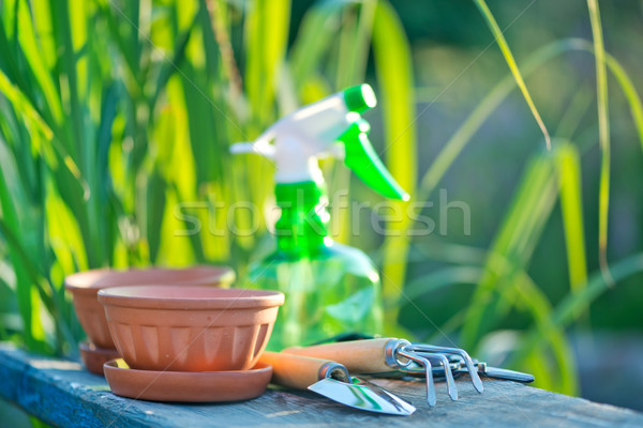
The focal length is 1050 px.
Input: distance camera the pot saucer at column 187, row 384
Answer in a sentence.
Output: The distance between the lens and the pot saucer at column 187, row 384 is 74.5 cm.
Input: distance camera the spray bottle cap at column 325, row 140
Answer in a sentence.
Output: The distance between the lens and the spray bottle cap at column 325, row 140 is 88.5 cm.
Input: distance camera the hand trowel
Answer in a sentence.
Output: The distance between the lens and the hand trowel is 73.8 cm.
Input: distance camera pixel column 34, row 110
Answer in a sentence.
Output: The distance between the lens and pixel column 34, row 110 is 93.2 cm.
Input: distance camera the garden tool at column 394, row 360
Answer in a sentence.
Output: The distance between the lens and the garden tool at column 394, row 360 is 76.6 cm.
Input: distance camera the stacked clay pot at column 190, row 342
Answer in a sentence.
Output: The distance between the lens and the stacked clay pot at column 190, row 342 is 75.0 cm.
